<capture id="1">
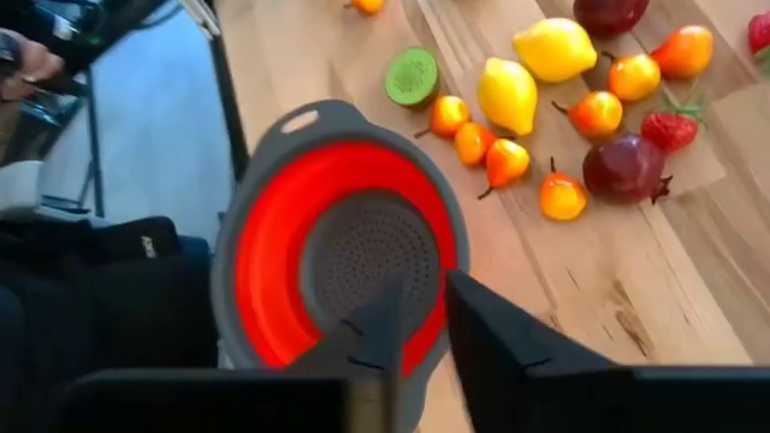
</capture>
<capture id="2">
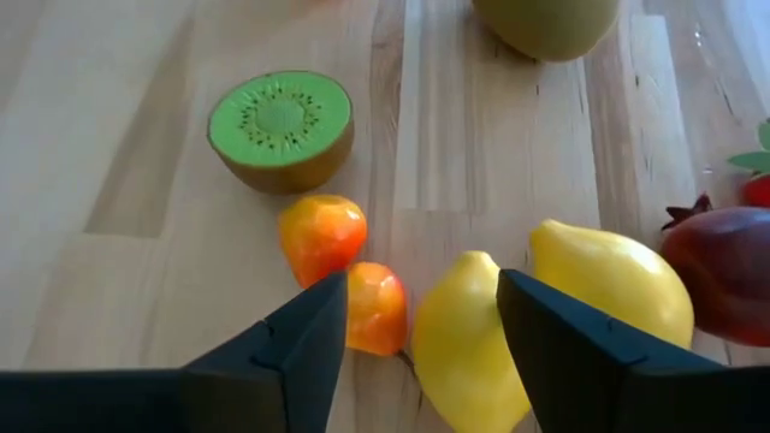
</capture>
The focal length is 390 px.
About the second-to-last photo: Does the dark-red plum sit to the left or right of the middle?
right

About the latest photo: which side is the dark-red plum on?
right

